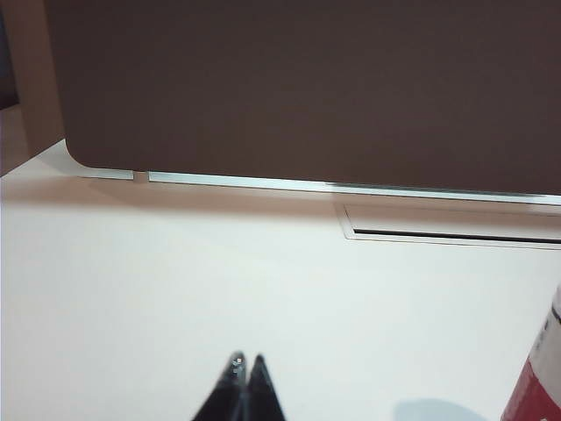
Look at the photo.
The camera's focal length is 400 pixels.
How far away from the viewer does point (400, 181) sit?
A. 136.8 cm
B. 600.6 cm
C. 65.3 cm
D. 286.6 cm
C.
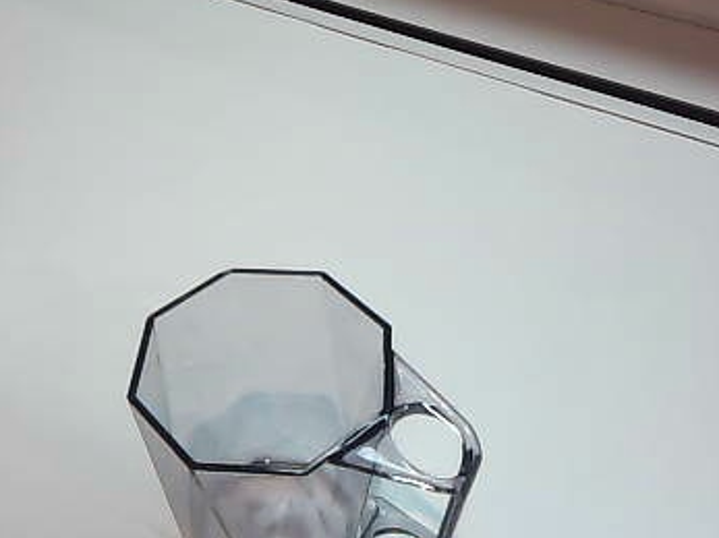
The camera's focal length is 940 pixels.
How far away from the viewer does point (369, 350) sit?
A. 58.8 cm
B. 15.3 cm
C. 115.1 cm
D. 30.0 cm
D.
